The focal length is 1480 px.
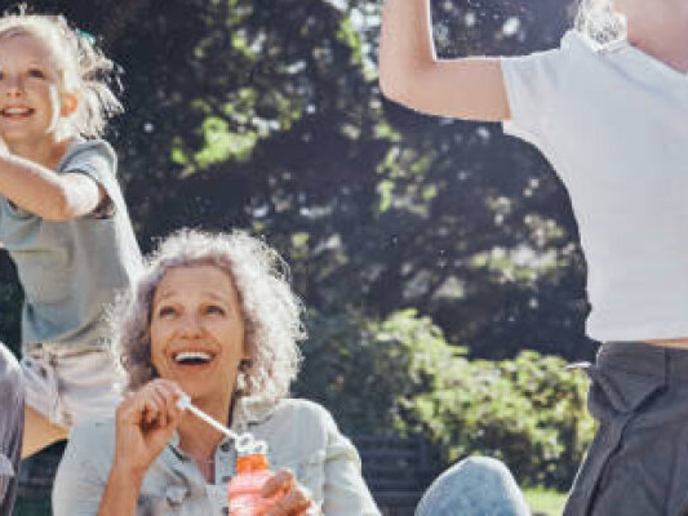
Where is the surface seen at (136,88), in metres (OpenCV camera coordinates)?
(-1.70, -1.39, 12.08)

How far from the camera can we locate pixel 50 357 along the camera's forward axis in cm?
410

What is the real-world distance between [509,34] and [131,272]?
11115mm

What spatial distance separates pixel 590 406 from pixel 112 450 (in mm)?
1139

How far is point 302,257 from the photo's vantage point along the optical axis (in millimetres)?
17751

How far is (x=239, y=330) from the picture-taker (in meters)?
3.63

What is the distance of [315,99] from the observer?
53.7ft

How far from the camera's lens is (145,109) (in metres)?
12.2

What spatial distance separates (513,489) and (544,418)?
8.59m

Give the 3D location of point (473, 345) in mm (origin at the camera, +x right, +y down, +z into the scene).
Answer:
(1661, 1124, 19220)

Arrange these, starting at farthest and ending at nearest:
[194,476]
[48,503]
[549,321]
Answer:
[549,321]
[48,503]
[194,476]

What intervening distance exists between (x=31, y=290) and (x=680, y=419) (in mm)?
2215

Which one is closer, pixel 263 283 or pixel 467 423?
pixel 263 283

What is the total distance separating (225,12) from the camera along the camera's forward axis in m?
14.2

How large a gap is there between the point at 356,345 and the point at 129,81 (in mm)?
3007

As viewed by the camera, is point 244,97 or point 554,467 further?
point 244,97

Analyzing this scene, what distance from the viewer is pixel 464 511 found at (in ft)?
10.9

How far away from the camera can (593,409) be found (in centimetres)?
265

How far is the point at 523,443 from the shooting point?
11244mm

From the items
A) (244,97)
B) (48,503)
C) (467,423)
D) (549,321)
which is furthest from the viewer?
(549,321)

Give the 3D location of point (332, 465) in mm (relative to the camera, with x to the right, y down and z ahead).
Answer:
(-27, 482, 3449)

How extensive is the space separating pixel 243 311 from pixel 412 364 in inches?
301

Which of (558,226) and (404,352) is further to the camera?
(558,226)
